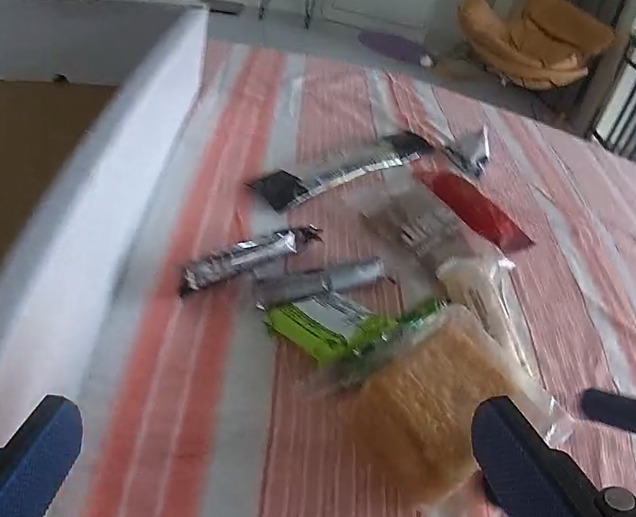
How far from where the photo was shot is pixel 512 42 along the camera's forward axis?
2.12 metres

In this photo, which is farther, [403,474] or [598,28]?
[598,28]

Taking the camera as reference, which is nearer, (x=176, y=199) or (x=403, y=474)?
(x=403, y=474)

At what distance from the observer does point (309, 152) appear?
0.43 m

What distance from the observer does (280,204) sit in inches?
14.10

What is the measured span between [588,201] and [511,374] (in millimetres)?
426

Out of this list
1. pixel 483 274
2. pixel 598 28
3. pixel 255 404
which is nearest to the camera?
pixel 255 404

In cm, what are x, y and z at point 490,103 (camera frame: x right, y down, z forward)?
(87.9, -77.7, 213.1)

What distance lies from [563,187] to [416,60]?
2130 mm

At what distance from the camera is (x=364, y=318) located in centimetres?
27.1

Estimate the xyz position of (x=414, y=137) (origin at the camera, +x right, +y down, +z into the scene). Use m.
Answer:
(0.107, -0.132, 0.490)

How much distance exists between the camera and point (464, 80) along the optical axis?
2.25 metres

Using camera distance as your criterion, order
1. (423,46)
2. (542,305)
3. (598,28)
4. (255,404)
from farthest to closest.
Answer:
(423,46), (598,28), (542,305), (255,404)

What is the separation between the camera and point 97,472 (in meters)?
0.19

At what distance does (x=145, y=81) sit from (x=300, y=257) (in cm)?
16.0

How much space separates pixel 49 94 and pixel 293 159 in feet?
0.88

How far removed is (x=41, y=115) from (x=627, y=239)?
0.69 m

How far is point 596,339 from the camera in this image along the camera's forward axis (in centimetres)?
34.8

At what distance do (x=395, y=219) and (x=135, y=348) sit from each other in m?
0.22

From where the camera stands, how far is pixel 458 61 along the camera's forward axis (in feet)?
7.60

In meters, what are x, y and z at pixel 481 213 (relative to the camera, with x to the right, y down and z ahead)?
(0.138, -0.038, 0.374)

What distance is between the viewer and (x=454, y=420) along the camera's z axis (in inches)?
8.14

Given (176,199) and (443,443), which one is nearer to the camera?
(443,443)
